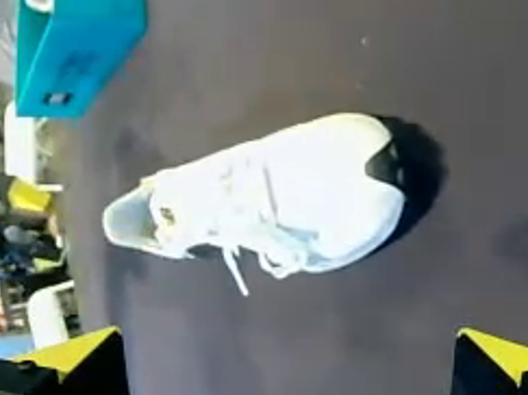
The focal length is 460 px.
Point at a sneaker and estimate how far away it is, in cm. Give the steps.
Location: (274, 200)
Edge pixels: (249, 142), (294, 274)
Size in the image = √((294 − 249)² + (274 − 142)²) = 139 px
Physical size ≈ 9.5 cm
Depth = focal length × physical size / size in the image = 460 × 9.5 / 139 = 31.4 cm
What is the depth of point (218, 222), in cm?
31.9
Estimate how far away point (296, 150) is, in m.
0.28
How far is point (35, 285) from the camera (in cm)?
333.2
